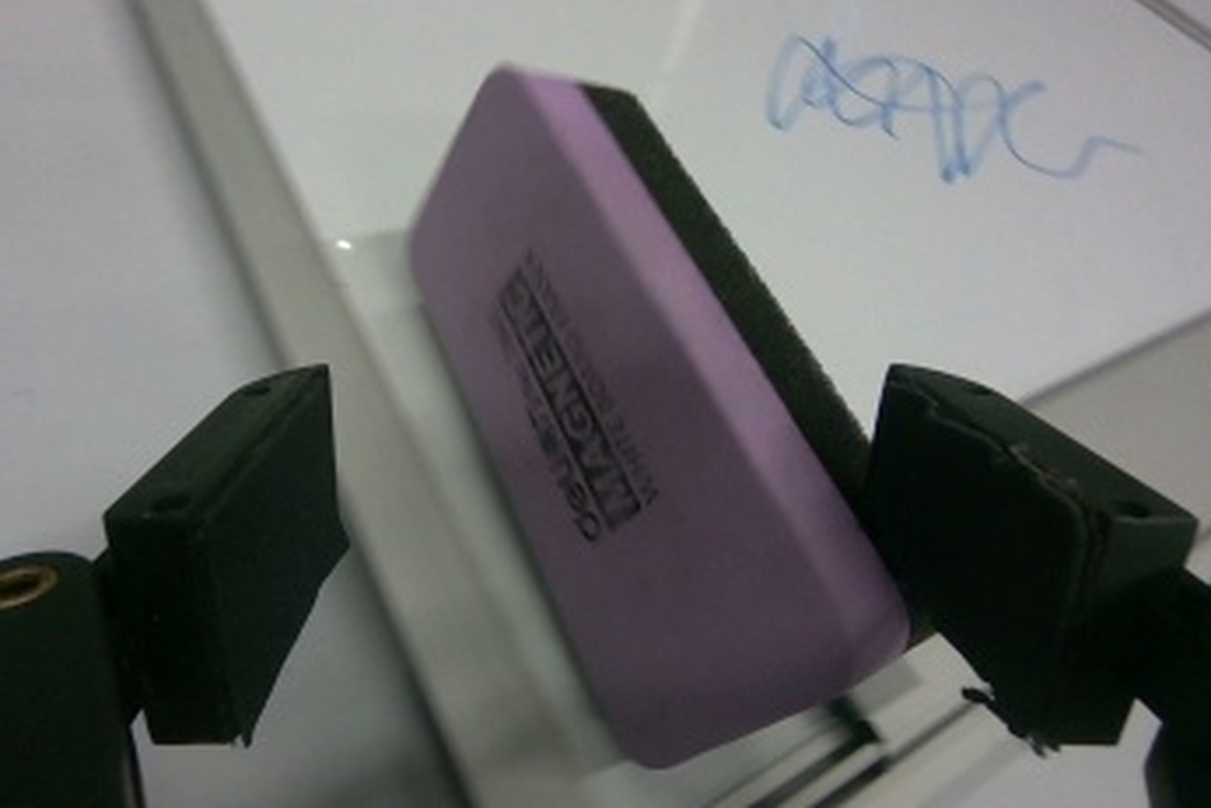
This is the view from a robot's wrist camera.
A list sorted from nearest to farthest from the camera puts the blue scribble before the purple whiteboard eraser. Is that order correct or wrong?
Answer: Wrong.
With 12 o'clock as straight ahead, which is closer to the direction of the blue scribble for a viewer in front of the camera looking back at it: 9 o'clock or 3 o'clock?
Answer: 9 o'clock.
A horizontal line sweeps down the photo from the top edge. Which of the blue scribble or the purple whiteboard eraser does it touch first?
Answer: The blue scribble.
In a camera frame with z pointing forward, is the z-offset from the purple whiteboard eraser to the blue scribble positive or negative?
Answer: Positive.
